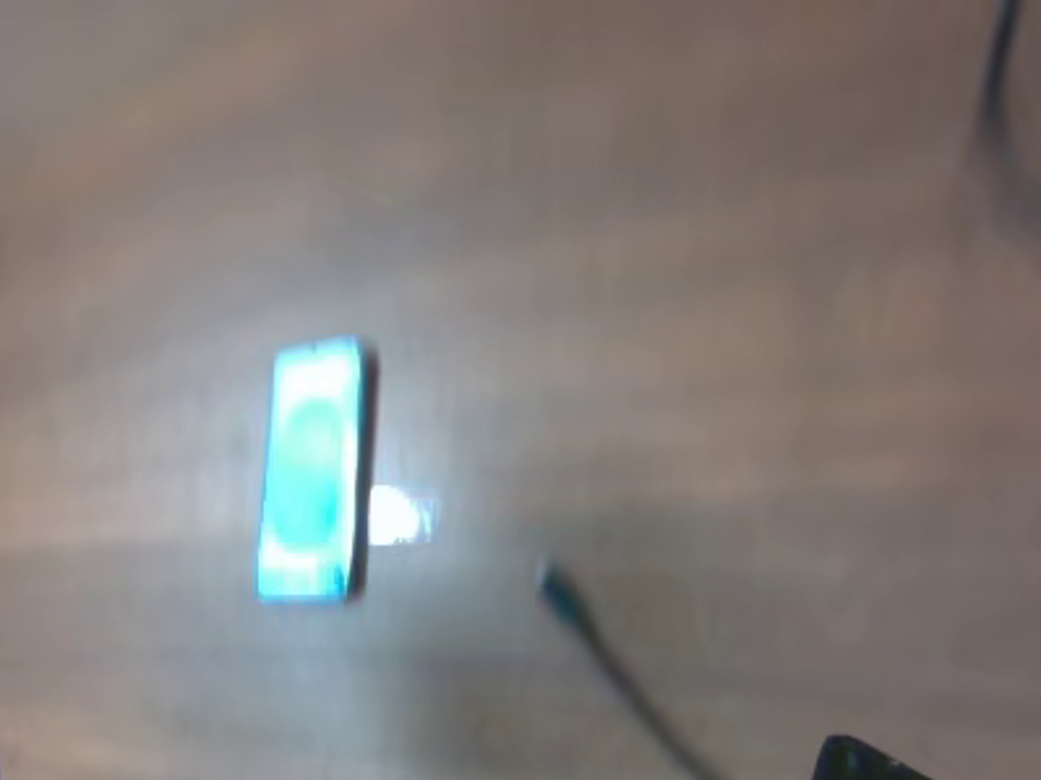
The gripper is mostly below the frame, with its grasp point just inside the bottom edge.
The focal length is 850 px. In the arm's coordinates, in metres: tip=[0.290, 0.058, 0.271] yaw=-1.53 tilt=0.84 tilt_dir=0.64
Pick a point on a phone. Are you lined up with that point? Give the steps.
Phone: at (314, 517)
Where the gripper would land if lowered vertically: (792, 704)
Error right in the image: about -0.240 m
Error up in the image: about 0.096 m
Image right, in the arm's axes = (cos(yaw), sin(yaw)) = (cos(-1.53), sin(-1.53)) = (0.041, -0.999)
Image up, in the arm's axes = (-sin(yaw), cos(yaw)) = (0.999, 0.041)
Move = error right * image right + error up * image up = -0.240 * (0.041, -0.999) + 0.096 * (0.999, 0.041) = (0.086, 0.244) m
Target = tip + move = (0.290, 0.058) + (0.086, 0.244) = (0.376, 0.302) m
Length of the move = sqrt(0.086^2 + 0.244^2) = 0.259 m
Lined up (within 0.02 m)? 0.259 >= 0.02, so no
